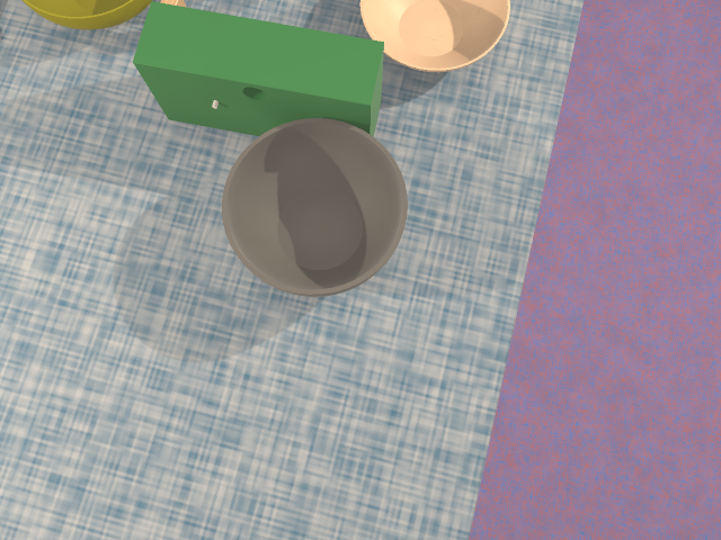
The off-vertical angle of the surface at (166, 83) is 0°.
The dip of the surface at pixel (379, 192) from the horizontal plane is 59°.
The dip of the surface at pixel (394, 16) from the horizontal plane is 35°.
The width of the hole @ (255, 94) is 2.4 cm.
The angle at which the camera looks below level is 76°.
